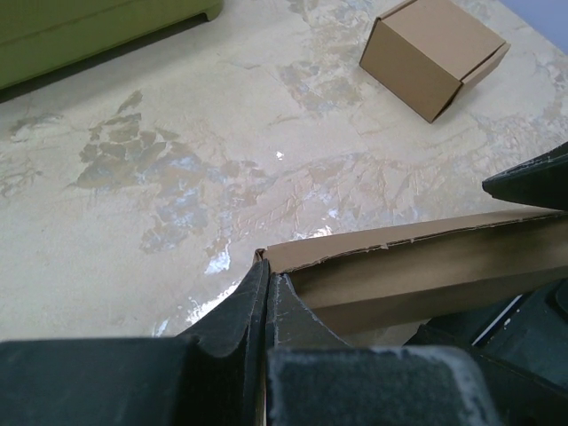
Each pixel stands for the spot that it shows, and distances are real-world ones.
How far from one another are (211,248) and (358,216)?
13.6 cm

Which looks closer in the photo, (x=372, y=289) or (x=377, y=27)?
(x=372, y=289)

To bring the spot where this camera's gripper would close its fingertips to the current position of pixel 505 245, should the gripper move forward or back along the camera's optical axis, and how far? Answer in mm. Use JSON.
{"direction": "forward", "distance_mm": 31}

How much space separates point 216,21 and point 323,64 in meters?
0.136

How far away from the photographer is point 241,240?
0.968ft

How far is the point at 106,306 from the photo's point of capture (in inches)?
10.13

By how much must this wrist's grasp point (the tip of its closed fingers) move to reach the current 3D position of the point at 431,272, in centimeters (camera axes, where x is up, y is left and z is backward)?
(-0.3, -7.8, -2.1)

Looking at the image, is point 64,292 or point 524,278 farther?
point 64,292

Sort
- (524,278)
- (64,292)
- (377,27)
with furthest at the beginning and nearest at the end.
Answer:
1. (377,27)
2. (64,292)
3. (524,278)

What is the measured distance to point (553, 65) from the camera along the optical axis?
1.529 ft

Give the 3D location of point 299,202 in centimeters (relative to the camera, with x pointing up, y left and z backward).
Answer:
(1.2, -0.9, -31.9)

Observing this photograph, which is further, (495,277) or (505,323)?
(505,323)

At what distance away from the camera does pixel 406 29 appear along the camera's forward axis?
0.353 meters

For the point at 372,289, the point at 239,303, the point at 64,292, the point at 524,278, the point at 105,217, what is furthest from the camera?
the point at 105,217

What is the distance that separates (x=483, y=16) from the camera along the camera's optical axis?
490 mm

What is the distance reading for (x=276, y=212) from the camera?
1.021 feet

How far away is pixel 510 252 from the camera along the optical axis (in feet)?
0.586

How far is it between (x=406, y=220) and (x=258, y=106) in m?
0.187

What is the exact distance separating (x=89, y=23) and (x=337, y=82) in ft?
0.816

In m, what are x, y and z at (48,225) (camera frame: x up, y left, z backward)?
(-0.008, 0.195, -0.276)

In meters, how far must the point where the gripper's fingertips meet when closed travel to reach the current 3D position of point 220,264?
0.145

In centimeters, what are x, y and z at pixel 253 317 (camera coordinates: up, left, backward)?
(-2.6, 0.9, -8.9)

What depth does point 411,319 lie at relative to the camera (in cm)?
25.2

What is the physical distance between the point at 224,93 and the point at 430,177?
23.0 cm

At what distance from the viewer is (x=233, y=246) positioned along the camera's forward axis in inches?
11.50

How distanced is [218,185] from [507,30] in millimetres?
473

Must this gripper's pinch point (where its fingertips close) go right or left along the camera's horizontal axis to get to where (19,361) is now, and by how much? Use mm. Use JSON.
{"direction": "left", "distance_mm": 17}
